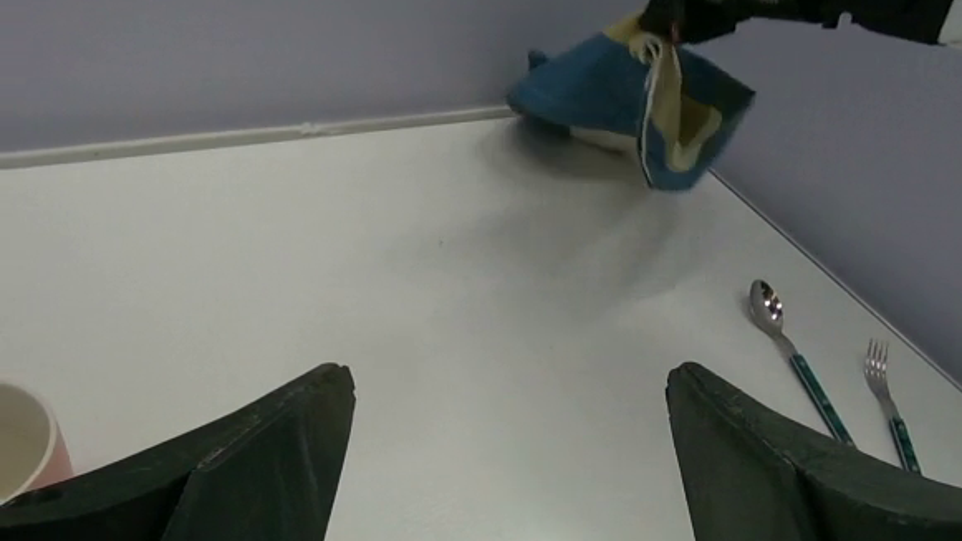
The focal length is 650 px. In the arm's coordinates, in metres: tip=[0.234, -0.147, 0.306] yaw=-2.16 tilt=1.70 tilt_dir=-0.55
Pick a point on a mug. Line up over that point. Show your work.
Mug: pixel (30, 429)
Going straight down, the gripper lands: below the image
Offset right in the image ≈ -0.198 m
Offset up in the image ≈ 0.096 m
Image right, in the arm's axes = (cos(yaw), sin(yaw)) = (cos(-2.16), sin(-2.16)) = (-0.556, -0.831)
Image up, in the arm's axes = (-sin(yaw), cos(yaw)) = (0.831, -0.556)
Move = offset right × image right + offset up × image up = -0.198 × (-0.556, -0.831) + 0.096 × (0.831, -0.556) = (0.190, 0.111) m
New position = tip + move = (0.234, -0.147) + (0.190, 0.111) = (0.424, -0.036) m
Distance to move = √(0.190² + 0.111²) = 0.220 m
Already lined up (within 0.02 m)? 0.220 ≥ 0.02, so no
